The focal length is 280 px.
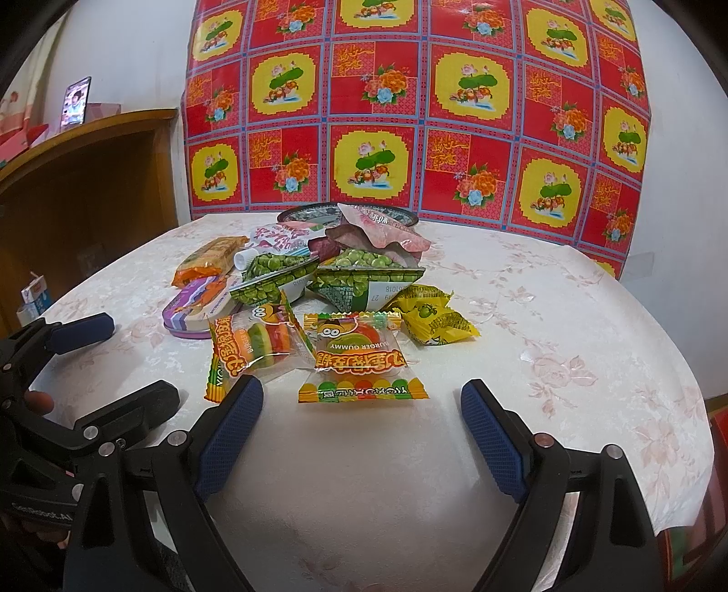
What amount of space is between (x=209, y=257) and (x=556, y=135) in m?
0.48

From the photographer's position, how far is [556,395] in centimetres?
11.6

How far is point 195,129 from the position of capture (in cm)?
37.8

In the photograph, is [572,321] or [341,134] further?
[341,134]

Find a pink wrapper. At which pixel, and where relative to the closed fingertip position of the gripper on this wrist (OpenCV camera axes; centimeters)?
(378, 228), offset (0.7, -8.5, 4.5)

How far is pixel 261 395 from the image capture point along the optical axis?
110 millimetres

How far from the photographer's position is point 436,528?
68 millimetres

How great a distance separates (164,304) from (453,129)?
0.41 meters

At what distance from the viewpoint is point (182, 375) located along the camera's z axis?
0.12 m

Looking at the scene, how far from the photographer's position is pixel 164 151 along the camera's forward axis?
385 mm

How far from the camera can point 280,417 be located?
10.7 centimetres

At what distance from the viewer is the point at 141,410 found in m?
0.08

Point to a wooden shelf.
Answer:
(91, 191)

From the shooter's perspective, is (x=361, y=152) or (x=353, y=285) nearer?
(x=353, y=285)

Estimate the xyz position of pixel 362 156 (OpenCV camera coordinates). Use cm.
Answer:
(-0.3, -22.4, 38.1)

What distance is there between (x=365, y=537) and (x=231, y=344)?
9.6cm

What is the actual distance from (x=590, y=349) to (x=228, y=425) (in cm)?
21.0

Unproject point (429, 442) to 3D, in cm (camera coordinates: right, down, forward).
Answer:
(2.5, 5.4, 9.9)

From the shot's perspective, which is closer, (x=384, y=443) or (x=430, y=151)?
(x=384, y=443)
